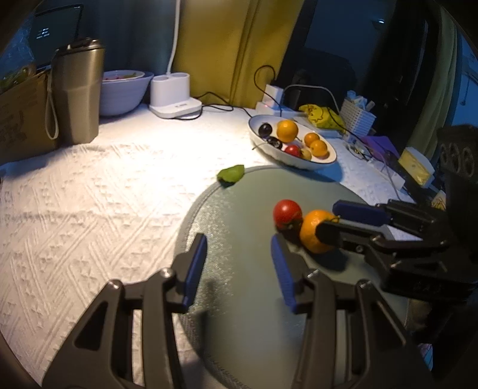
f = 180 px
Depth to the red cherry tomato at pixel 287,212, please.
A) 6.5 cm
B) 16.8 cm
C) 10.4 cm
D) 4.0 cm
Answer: B)
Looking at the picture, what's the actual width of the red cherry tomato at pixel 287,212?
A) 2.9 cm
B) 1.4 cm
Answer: A)
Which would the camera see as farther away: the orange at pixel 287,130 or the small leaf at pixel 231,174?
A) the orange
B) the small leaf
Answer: A)
